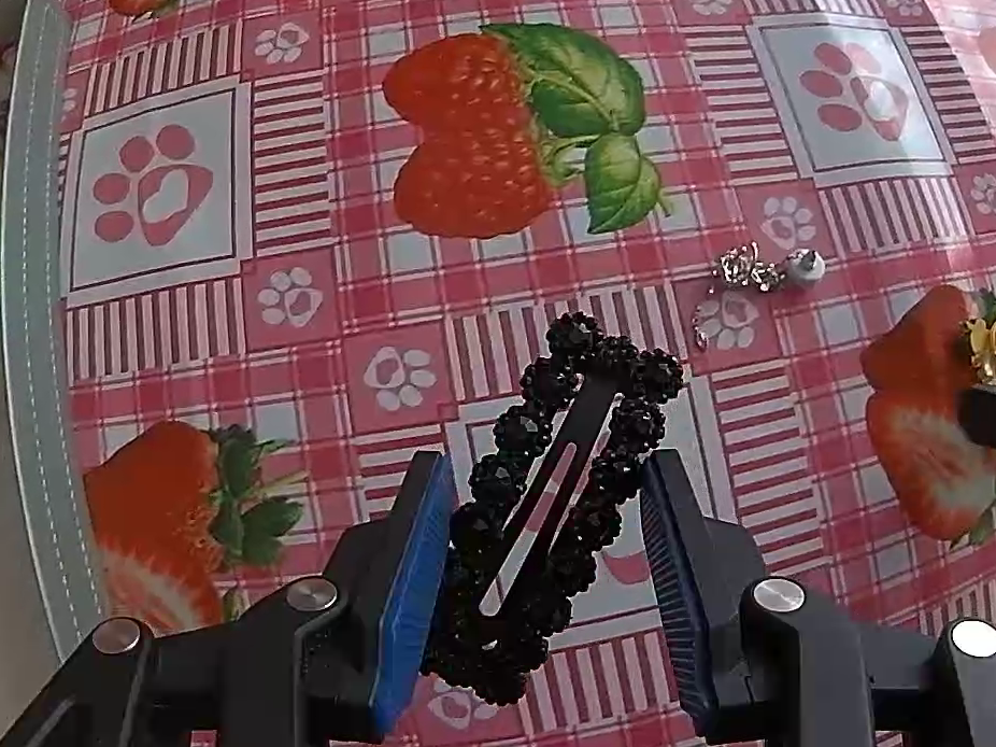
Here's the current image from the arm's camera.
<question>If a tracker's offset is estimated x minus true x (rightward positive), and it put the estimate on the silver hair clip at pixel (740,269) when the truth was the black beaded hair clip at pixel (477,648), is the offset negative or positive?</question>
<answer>positive</answer>
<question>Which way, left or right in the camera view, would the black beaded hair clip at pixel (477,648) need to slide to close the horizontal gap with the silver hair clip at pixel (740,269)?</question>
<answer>right</answer>
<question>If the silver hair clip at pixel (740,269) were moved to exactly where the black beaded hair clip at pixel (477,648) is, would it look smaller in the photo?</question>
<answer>no</answer>
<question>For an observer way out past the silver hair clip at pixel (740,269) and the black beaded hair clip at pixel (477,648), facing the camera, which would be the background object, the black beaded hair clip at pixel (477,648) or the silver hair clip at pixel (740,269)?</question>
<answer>the black beaded hair clip</answer>
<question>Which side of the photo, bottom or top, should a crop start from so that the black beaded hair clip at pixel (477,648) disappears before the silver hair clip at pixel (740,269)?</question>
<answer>bottom</answer>
